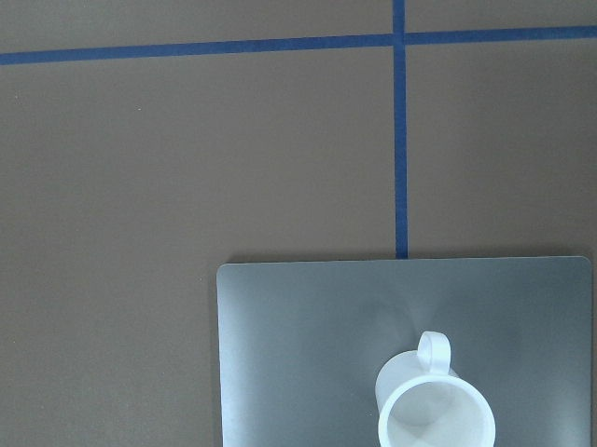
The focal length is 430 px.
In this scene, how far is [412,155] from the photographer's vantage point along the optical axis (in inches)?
14.31

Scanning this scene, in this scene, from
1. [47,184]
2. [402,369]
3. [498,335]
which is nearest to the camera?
[402,369]

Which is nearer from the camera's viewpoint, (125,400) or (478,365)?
(478,365)

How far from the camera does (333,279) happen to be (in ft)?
1.194

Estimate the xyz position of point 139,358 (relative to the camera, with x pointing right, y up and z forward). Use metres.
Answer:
(-0.142, -0.118, 0.386)

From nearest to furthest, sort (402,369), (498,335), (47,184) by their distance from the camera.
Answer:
(402,369) < (498,335) < (47,184)

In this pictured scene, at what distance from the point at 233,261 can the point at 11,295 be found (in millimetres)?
206

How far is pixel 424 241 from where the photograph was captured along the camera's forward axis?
0.367m

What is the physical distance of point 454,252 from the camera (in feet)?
1.199

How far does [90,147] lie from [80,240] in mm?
83

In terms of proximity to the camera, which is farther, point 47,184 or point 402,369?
point 47,184

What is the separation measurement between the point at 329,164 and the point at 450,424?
226mm

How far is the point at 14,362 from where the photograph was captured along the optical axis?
0.393 meters

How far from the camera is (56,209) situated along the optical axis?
385 millimetres

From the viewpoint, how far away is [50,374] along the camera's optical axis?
1.284 ft

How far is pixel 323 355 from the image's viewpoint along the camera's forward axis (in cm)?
36.6

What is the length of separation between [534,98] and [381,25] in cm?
14.0

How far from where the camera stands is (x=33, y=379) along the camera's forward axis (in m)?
0.393

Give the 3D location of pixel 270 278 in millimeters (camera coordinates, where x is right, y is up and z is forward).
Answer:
(-23, -46, 367)

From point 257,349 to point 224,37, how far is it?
10.55 inches

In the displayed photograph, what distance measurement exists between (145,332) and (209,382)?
0.072 metres

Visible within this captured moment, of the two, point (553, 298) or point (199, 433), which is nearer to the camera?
point (553, 298)

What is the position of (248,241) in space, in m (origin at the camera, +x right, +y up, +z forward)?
(-0.043, -0.014, 0.376)
